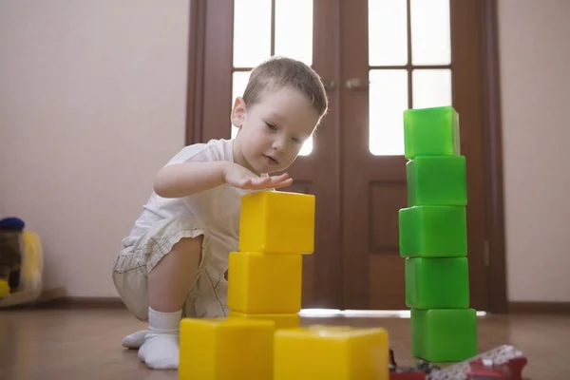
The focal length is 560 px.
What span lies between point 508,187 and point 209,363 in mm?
2238

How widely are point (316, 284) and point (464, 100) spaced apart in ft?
3.80

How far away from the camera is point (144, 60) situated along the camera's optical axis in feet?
9.32

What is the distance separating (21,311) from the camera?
242 cm

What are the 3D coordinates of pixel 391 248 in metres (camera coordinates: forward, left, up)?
(2.66, -0.51, -0.28)

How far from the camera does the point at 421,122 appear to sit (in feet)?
4.22

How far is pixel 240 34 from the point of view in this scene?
288 centimetres

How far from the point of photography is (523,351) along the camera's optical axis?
1332 millimetres

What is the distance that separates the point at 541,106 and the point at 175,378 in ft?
7.86

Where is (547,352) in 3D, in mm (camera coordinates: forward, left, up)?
(1314, -617, -383)

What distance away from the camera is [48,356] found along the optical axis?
1205 millimetres

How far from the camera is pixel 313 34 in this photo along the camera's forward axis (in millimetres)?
2812

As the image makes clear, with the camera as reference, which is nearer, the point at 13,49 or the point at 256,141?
the point at 256,141

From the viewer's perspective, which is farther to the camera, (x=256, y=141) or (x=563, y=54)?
(x=563, y=54)

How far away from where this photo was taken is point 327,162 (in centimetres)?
273

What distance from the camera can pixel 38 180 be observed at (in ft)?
9.19

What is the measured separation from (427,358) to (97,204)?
204 cm

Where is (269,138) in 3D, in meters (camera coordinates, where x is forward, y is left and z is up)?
(1.14, 0.03, 0.11)

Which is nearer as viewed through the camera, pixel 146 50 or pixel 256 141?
pixel 256 141

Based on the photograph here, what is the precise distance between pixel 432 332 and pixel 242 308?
0.47 metres

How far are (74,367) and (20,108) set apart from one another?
2.15 metres
